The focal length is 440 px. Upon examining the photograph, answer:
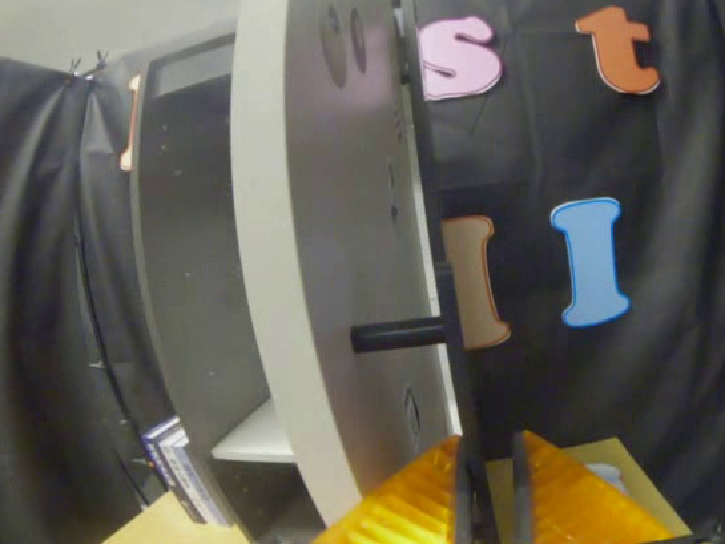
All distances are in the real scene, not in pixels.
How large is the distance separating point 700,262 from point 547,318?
7.36 inches

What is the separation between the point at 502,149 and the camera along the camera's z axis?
39.9cm

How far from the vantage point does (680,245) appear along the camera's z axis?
14.38 inches

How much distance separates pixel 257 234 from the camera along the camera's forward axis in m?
0.10

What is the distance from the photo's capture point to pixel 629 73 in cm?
35.6

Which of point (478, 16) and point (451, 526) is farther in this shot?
point (478, 16)

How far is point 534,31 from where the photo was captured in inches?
14.72

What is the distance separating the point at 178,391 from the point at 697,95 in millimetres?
570

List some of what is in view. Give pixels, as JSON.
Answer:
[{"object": "white cabinet door", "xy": [326, 224]}]

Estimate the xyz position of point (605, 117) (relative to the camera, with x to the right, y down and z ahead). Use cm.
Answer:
(23.9, -18.7, 37.0)

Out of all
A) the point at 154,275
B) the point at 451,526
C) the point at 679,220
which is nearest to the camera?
the point at 451,526

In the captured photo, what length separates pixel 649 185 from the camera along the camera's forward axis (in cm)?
36.9

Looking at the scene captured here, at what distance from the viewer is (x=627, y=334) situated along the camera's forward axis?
0.39 metres

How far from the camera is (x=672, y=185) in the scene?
362 mm

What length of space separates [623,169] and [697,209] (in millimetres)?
100

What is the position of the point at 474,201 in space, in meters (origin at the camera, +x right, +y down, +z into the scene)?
(0.107, -0.080, 0.412)

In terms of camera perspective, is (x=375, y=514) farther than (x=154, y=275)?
No

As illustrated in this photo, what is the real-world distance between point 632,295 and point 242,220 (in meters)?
0.42
